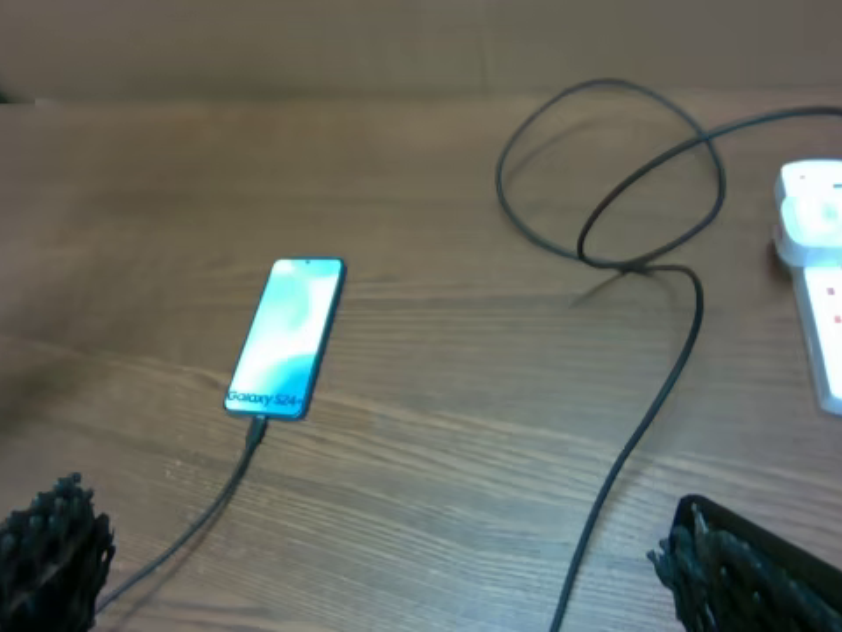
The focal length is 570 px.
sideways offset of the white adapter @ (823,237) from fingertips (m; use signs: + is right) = +0.29
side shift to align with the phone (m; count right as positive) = -0.10
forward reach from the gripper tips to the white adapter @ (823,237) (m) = 0.30
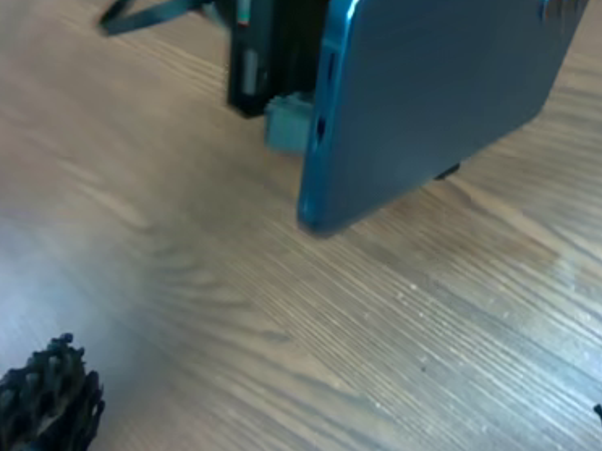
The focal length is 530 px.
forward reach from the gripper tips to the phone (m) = 0.08
